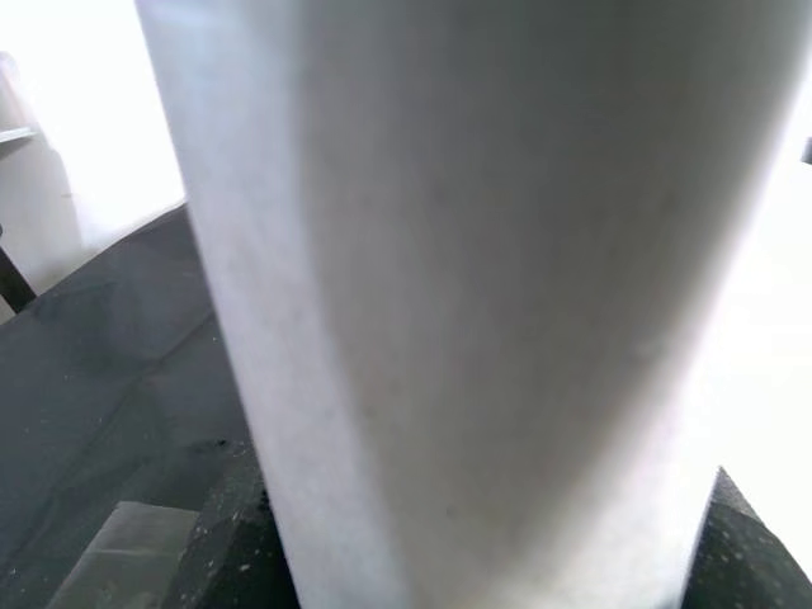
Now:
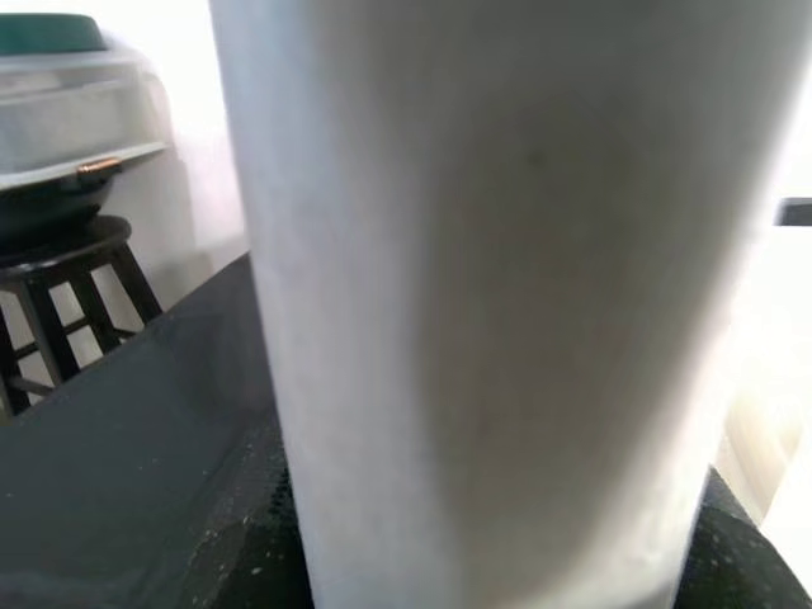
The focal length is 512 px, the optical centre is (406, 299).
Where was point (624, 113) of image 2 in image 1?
out of view
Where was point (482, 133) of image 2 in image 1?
out of view
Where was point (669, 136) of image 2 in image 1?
out of view
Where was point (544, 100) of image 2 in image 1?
out of view
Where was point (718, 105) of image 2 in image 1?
out of view
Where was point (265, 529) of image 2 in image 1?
on the gripper
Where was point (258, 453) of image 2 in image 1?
on the gripper
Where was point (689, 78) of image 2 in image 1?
out of view
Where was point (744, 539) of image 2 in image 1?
on the gripper
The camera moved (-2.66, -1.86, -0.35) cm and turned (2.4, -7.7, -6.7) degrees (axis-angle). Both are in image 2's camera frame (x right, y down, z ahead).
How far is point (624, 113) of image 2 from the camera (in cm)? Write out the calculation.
In image 1: out of view, so can't triangulate
Depth: about 4.4 cm
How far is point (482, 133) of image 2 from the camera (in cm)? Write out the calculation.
In image 1: out of view, so can't triangulate
Depth: about 4.5 cm
